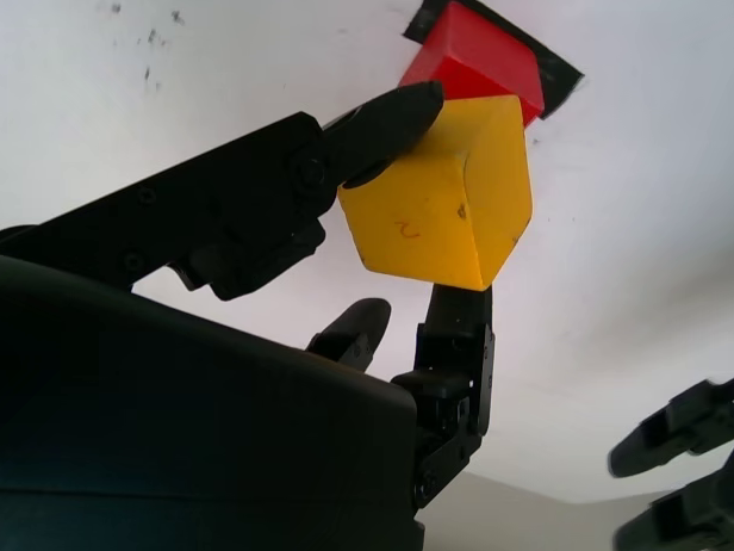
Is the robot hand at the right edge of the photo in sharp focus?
No, it looks blurry compared with the hand on the left.
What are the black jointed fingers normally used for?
Gripping and holding objects
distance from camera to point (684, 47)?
Depth: 205 millimeters.
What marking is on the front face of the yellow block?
A small handwritten mark resembling a 2
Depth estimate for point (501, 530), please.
Point (501, 530) sits about 883 millimeters away.
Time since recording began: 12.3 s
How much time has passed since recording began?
12.3 s
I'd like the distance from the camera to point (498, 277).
It's 359 millimeters away.
